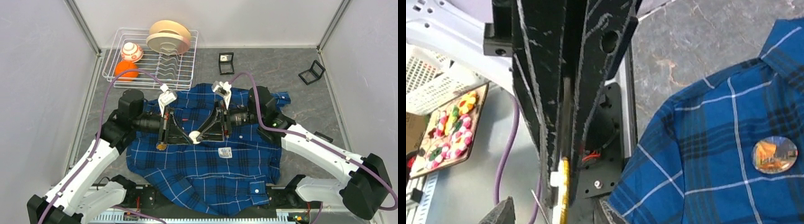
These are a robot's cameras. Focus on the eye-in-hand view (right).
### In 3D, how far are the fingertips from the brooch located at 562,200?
0.005 m.

